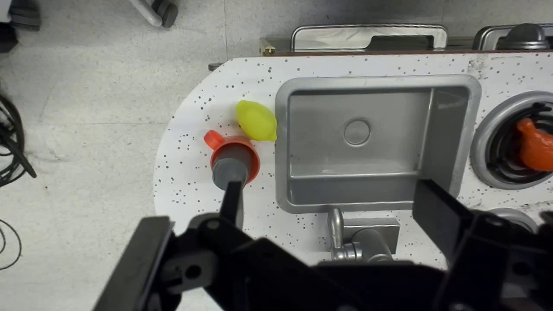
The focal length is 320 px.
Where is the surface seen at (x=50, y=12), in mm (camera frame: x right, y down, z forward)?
(-584, -372, 823)

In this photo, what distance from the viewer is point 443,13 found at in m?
0.864

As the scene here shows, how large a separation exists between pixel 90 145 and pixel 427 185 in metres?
1.025

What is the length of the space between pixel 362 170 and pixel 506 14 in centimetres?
75.0

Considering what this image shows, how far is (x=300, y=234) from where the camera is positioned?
453 millimetres

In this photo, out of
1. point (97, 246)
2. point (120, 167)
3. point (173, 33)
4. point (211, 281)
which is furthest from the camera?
point (97, 246)

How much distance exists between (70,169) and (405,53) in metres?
1.009

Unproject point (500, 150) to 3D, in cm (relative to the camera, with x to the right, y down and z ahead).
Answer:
(28.2, -0.7, 39.6)

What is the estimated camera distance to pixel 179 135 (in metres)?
0.395

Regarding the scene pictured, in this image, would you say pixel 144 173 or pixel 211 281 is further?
pixel 144 173

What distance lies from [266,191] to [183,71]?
60.1 centimetres

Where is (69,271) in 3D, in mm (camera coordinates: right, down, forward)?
(-726, 410, 1119)

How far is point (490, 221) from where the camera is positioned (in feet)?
0.381

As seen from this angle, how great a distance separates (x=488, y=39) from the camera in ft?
1.564

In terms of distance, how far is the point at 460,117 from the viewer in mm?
401

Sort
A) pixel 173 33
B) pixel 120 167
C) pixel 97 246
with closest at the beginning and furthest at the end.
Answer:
pixel 173 33, pixel 120 167, pixel 97 246

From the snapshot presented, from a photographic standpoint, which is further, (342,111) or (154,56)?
(154,56)

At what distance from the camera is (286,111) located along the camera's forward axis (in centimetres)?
38.4

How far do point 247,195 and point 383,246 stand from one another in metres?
0.188

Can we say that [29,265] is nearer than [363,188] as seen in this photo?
No

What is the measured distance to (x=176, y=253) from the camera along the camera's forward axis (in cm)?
10.8

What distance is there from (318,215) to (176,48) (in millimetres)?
662

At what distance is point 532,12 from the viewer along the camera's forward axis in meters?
0.870
